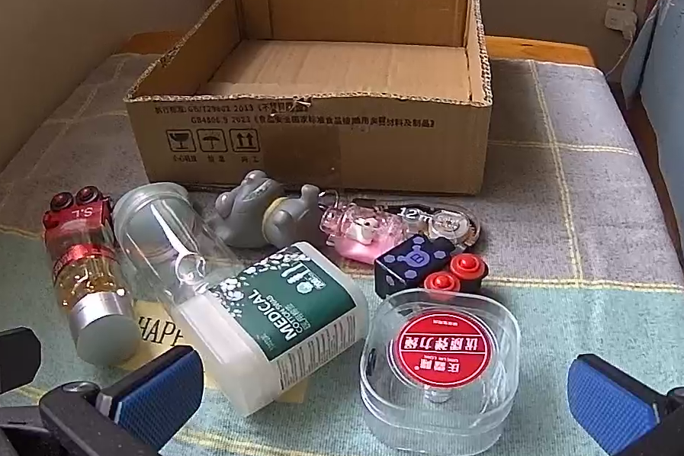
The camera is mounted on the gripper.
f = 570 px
Prompt: Moving a pointer rightward across the image, is the green label seen at <281, 300> reached after the round red label seen at <442, 348>?
Response: No.

Prompt: To slide the green label seen at <281, 300> toward the round red label seen at <442, 348>, which way should I push it, right or left, from the camera's view?
Response: Right.

